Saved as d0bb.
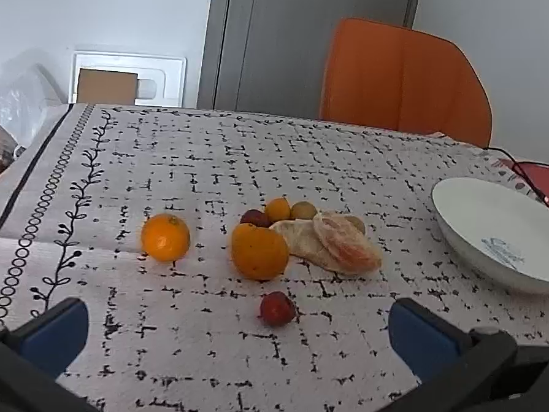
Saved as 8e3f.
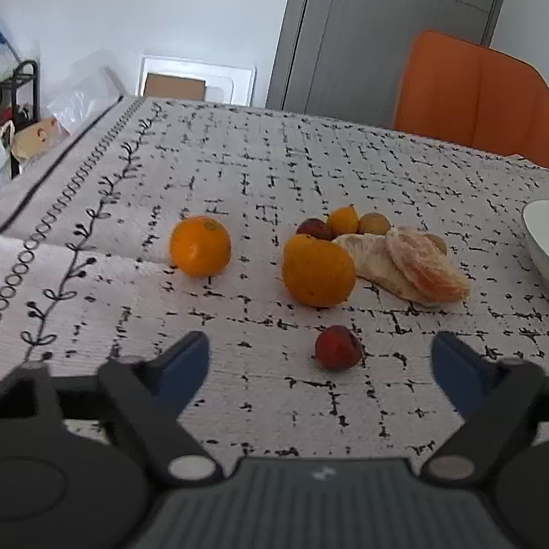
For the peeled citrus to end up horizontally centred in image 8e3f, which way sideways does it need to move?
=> left
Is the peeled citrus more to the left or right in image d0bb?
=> left
